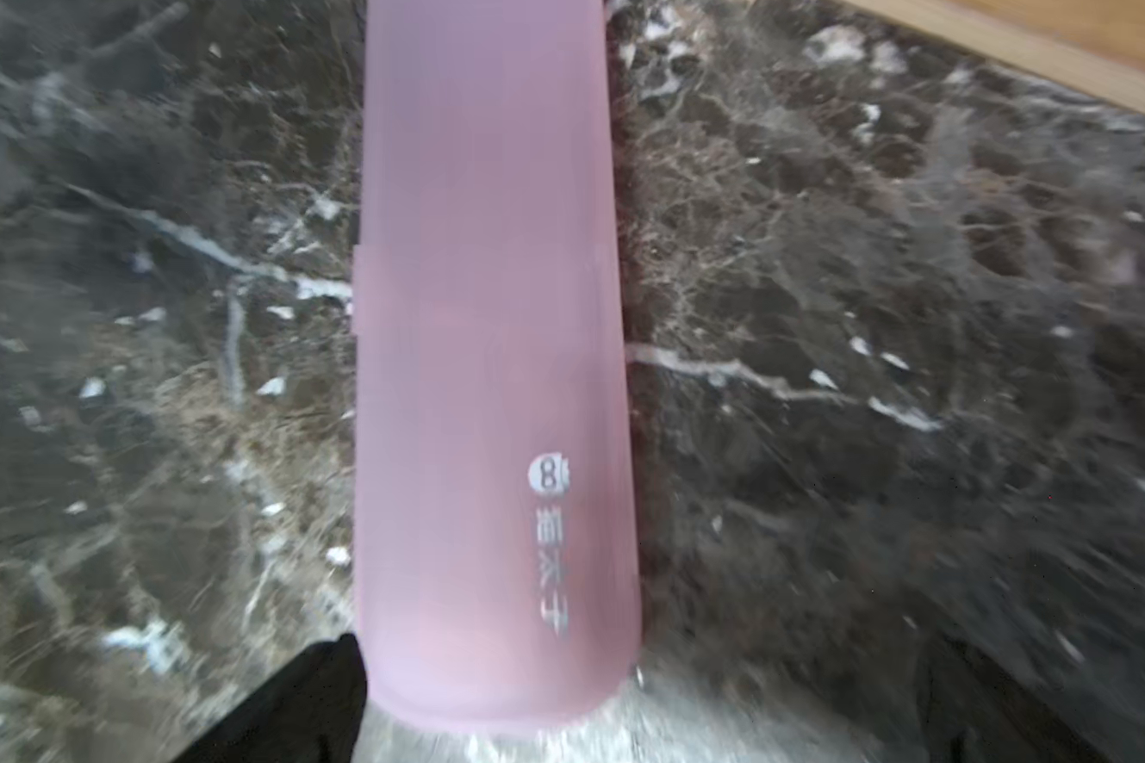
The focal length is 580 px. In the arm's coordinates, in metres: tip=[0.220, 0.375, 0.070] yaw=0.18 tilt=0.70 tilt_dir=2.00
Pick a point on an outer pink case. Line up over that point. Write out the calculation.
Outer pink case: at (494, 497)
Spot straight below the gripper: (681, 585)
Error right in the image ≈ -0.046 m
Error up in the image ≈ 0.022 m
Image right, in the arm's axes = (cos(yaw), sin(yaw)) = (cos(0.18), sin(0.18)) = (0.984, 0.179)
Image up, in the arm's axes = (-sin(yaw), cos(yaw)) = (-0.179, 0.984)
Move = error right · image right + error up · image up = -0.046 · (0.984, 0.179) + 0.022 · (-0.179, 0.984) = (-0.049, 0.013) m
Goal = tip + move = (0.220, 0.375) + (-0.049, 0.013) = (0.171, 0.388) m
Distance to move = √((-0.049)² + 0.013²) = 0.051 m
Already lined up (within 0.02 m)? 0.051 ≥ 0.02, so no
